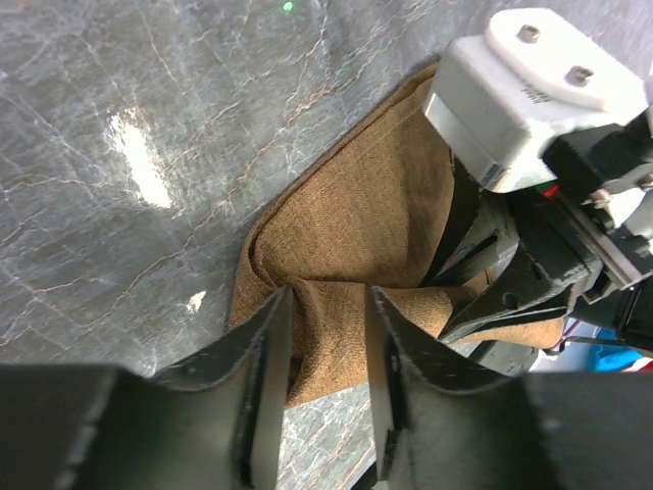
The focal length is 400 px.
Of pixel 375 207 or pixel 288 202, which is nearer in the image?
pixel 288 202

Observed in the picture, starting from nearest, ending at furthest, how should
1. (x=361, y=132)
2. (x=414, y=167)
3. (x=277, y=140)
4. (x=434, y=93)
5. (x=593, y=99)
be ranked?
1. (x=593, y=99)
2. (x=434, y=93)
3. (x=277, y=140)
4. (x=361, y=132)
5. (x=414, y=167)

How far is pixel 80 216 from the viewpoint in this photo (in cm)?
11.5

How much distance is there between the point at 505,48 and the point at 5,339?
0.511 ft

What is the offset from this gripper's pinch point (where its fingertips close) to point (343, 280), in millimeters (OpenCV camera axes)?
(7, -2, 50)

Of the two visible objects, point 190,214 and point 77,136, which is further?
point 190,214

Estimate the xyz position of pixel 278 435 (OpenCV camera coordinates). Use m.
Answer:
(-0.014, 0.050, 0.104)

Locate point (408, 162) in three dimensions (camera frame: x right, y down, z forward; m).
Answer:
(0.041, -0.045, 0.216)

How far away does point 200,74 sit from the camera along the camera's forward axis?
0.421 feet

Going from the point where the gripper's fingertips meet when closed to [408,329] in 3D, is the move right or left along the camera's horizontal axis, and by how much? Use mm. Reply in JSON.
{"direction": "right", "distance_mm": 21}

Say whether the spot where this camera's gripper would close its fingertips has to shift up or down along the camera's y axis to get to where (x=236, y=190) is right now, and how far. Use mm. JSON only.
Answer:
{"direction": "up", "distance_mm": 39}

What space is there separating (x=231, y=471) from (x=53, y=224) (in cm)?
8.8

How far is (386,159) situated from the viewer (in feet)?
0.666

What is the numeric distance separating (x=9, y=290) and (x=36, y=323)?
0.040 ft

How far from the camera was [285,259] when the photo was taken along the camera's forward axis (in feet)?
0.566

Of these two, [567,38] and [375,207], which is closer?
[567,38]

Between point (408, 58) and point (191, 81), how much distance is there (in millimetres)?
115

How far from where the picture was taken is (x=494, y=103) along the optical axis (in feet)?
0.326

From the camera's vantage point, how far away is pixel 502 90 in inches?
3.86

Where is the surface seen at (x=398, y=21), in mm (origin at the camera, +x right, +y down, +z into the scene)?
(31, -104, 184)

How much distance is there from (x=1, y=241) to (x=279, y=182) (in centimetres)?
9.0

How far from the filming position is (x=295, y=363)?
0.164 meters

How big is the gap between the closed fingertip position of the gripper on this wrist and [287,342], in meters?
0.032

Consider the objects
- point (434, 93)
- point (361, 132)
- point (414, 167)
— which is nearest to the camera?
point (434, 93)

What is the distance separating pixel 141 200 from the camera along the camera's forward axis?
0.412 ft

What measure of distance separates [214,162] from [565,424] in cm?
13.1

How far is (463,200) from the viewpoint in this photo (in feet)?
0.638
